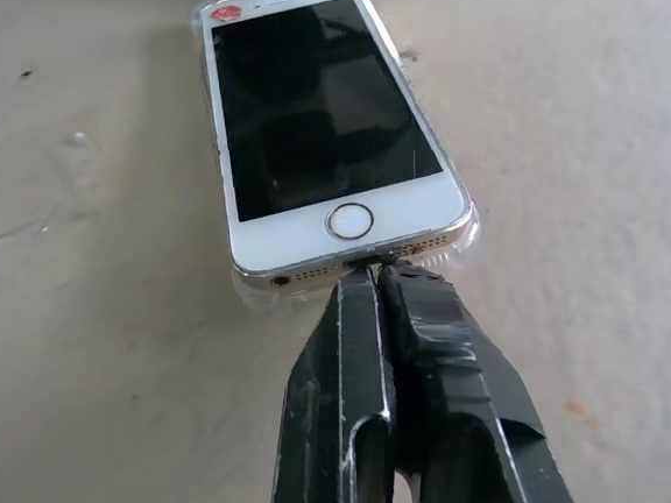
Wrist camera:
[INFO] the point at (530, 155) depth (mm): 134
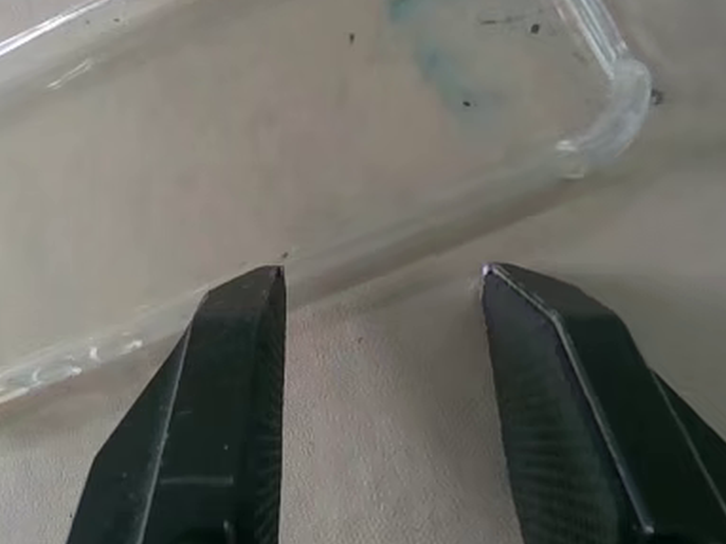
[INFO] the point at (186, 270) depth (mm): 117
